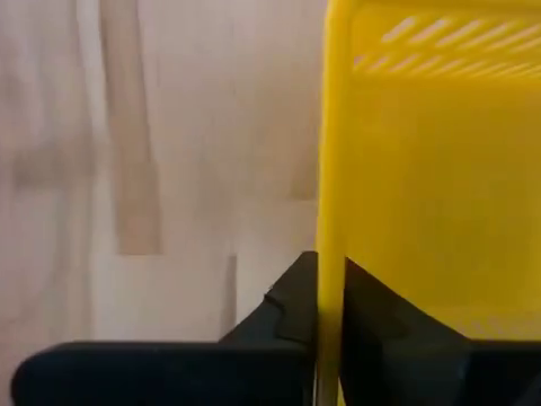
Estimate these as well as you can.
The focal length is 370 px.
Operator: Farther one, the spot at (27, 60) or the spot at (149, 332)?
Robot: spot at (149, 332)
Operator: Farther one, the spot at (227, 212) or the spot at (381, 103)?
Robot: spot at (227, 212)
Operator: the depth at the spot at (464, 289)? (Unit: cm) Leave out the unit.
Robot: 13.2
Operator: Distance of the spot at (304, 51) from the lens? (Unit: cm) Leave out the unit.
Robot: 12.4
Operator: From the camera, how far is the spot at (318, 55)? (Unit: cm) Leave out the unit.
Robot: 12.5
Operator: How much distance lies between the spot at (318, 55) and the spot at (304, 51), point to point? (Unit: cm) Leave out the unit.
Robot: 0.5
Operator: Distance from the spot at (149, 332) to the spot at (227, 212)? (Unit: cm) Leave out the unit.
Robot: 6.0
